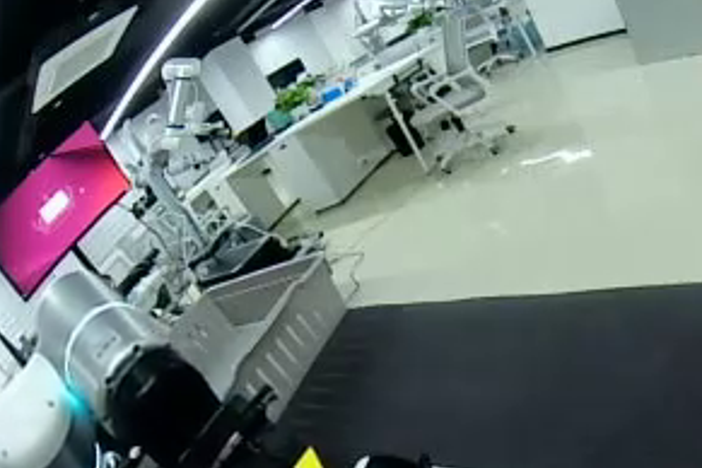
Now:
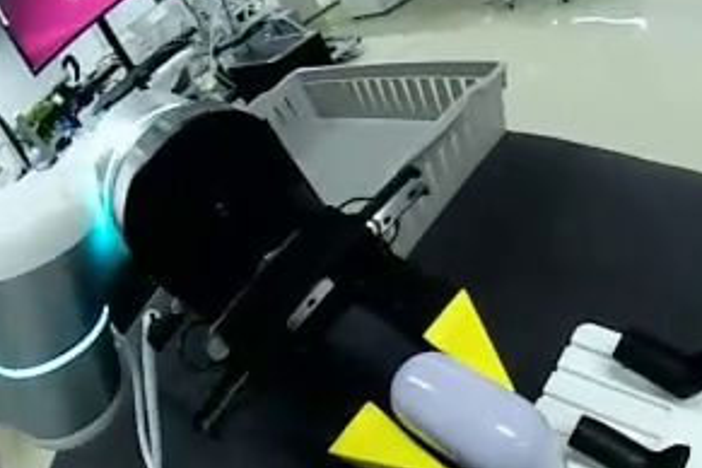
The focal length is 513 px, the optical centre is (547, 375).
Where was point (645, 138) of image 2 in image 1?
[583, 266]
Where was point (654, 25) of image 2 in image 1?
[581, 151]
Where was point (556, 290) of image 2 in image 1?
[354, 435]
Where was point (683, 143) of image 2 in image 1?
[619, 259]
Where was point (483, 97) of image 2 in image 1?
[309, 288]
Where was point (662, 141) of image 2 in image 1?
[599, 263]
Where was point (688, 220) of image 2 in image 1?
[458, 345]
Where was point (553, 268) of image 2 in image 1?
[355, 418]
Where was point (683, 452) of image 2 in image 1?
out of view
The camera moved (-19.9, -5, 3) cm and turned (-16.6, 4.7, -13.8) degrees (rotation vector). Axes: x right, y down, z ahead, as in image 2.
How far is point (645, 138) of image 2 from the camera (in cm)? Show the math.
Same point in image 1: (583, 266)
Lens distortion: too large to triangulate
Estimated depth ~ 163.2 cm
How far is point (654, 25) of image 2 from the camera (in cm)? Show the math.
Same point in image 1: (581, 151)
Lens distortion: too large to triangulate
Estimated depth ~ 210.8 cm
